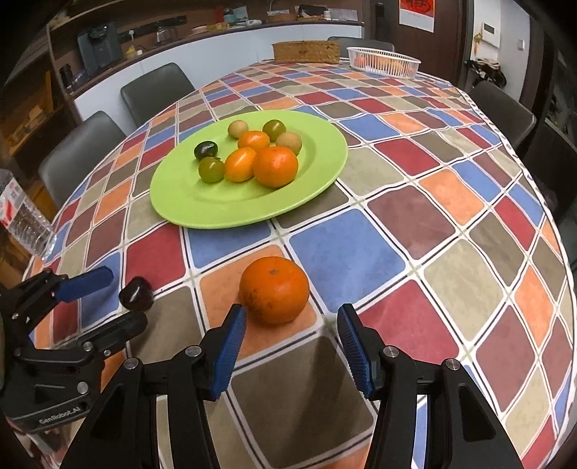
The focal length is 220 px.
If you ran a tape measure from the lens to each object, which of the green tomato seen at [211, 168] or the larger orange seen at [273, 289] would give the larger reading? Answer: The green tomato
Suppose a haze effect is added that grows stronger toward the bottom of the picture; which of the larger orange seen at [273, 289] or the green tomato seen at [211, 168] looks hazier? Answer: The larger orange
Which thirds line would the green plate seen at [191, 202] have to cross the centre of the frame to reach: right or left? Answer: Right
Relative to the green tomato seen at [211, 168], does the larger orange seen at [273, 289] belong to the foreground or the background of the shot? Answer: The foreground
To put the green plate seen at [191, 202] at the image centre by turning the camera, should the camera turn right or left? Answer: Left
